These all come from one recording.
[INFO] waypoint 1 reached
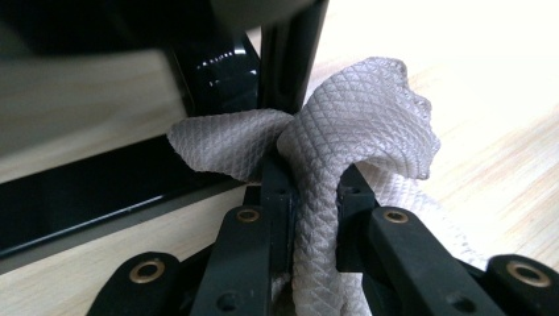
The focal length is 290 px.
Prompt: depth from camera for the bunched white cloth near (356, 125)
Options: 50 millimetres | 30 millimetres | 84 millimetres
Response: 84 millimetres

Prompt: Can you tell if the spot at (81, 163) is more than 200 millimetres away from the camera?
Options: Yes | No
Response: No

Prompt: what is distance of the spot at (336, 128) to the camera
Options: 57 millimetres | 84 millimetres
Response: 84 millimetres

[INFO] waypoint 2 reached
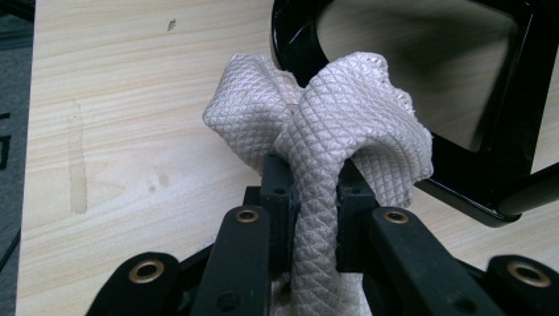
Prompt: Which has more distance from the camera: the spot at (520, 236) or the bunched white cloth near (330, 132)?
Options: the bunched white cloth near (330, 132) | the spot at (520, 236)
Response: the spot at (520, 236)

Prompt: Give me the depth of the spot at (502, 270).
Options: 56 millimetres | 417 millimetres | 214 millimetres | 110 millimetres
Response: 56 millimetres

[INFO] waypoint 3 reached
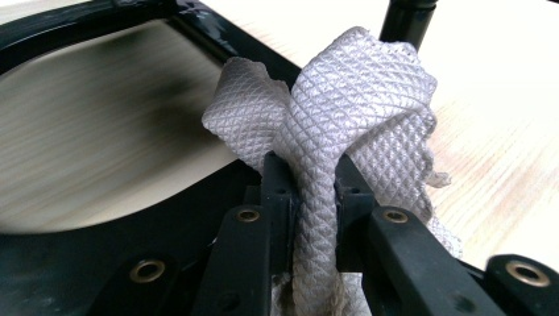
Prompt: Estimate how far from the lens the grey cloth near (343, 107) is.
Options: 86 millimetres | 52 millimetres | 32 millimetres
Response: 86 millimetres

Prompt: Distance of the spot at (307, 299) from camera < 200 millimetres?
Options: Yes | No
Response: Yes

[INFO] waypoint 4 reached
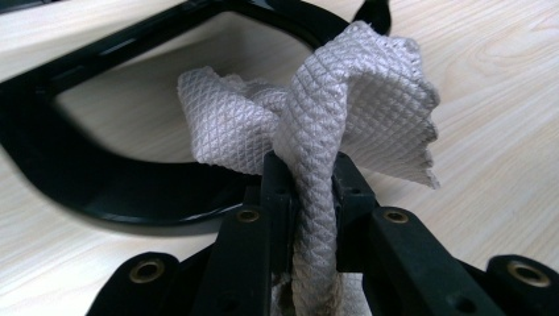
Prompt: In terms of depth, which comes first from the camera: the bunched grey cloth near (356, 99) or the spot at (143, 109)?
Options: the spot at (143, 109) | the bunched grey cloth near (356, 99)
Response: the bunched grey cloth near (356, 99)

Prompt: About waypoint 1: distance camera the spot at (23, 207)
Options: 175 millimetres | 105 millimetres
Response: 105 millimetres

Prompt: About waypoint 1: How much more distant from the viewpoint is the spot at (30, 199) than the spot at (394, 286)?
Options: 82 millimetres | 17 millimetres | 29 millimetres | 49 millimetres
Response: 49 millimetres

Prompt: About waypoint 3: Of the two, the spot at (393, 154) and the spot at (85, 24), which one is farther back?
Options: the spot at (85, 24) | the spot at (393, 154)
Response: the spot at (85, 24)

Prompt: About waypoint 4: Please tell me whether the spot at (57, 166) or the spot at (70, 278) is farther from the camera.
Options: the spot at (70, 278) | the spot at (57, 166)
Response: the spot at (57, 166)

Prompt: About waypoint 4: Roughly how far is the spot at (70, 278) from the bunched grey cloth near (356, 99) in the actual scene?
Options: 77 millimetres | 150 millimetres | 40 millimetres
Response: 150 millimetres

